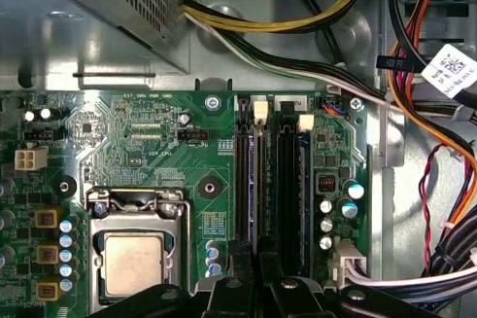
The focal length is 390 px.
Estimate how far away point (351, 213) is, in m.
0.188
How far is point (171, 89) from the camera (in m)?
0.203
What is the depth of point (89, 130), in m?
0.197
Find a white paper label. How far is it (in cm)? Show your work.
Position in the image: (451, 71)
Endpoints: (434, 56), (469, 85)
Size in the image = √((469 - 434)² + (85 - 56)²) = 45 px
Actual size ≈ 1.4 cm
Depth = focal length × actual size / size in the image = 390 × 1.4 / 45 = 12.1 cm
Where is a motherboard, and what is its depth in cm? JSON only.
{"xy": [69, 202], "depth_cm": 19.6}
